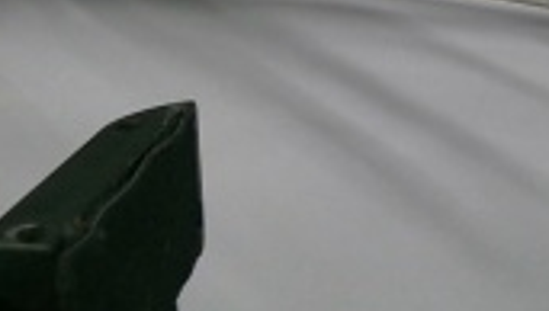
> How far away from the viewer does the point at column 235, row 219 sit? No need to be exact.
about 225 millimeters
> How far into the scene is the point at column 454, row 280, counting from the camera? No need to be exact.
about 196 millimeters
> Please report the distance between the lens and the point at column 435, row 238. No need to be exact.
about 206 millimeters
